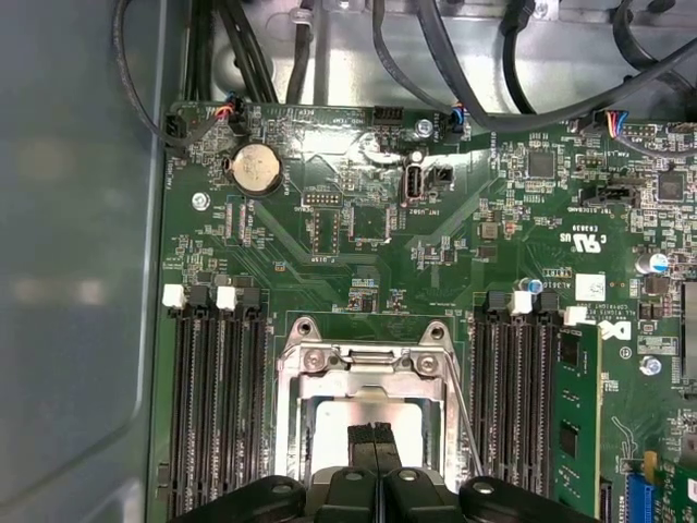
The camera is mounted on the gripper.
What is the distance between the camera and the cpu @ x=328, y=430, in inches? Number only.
7

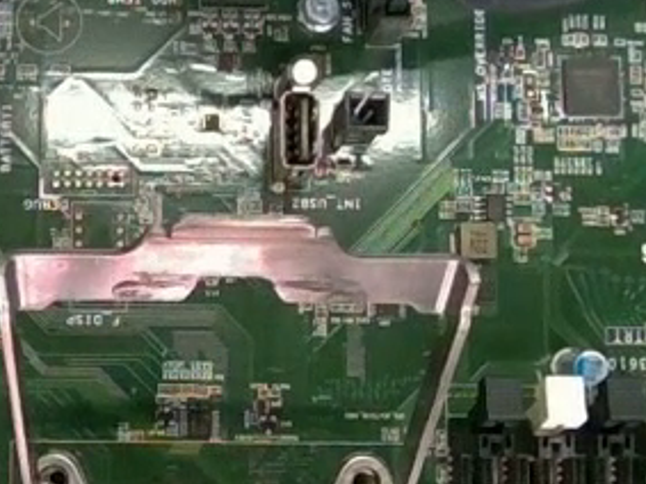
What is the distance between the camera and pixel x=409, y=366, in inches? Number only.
7

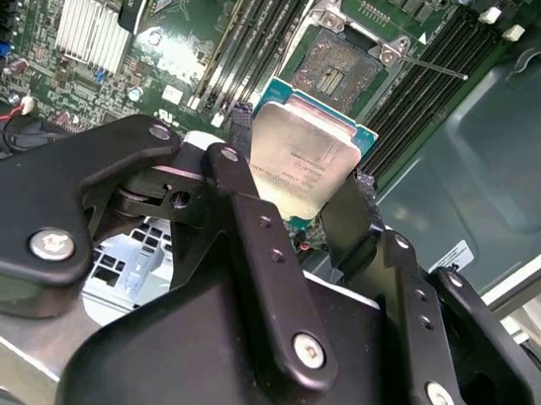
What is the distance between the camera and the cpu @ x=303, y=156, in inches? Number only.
6

